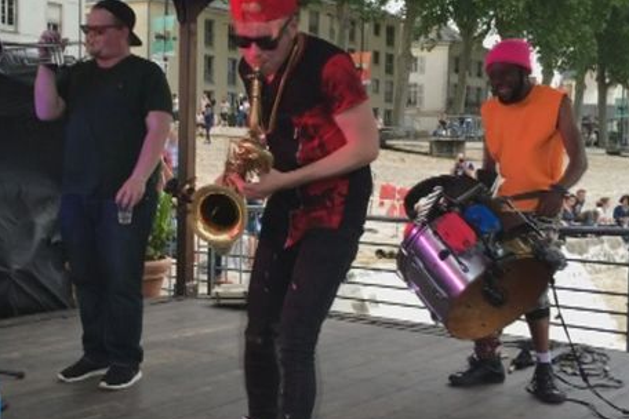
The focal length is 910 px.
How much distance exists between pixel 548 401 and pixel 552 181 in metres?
1.10

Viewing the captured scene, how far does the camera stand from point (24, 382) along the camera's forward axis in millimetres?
4664

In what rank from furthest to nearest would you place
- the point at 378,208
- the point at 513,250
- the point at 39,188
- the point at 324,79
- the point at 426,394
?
the point at 378,208, the point at 39,188, the point at 426,394, the point at 513,250, the point at 324,79

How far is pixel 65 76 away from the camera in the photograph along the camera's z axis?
4.52 meters

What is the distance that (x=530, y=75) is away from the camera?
457 centimetres

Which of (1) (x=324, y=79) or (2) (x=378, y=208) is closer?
(1) (x=324, y=79)

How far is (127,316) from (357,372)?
1417 millimetres

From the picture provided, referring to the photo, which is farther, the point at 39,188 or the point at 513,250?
the point at 39,188

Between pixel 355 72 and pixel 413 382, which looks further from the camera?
pixel 413 382

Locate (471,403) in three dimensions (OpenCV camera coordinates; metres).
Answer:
(0.78, 0.97, 4.61)

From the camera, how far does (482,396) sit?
4.75 meters

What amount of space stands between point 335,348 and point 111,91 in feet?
7.63

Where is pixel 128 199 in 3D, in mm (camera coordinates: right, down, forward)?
(-866, -48, 4226)

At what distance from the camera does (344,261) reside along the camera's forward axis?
3058 millimetres

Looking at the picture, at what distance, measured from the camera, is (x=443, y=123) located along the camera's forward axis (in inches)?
1648

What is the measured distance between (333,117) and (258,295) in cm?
70

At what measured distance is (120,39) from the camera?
14.4 feet

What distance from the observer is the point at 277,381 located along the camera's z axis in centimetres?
337

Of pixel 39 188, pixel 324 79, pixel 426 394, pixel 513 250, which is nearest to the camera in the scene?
pixel 324 79

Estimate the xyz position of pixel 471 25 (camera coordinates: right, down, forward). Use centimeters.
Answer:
(703, -828, 4130)

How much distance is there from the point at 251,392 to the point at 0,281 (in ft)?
12.3

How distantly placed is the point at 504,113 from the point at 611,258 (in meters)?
18.6

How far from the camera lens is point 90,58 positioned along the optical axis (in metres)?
4.65
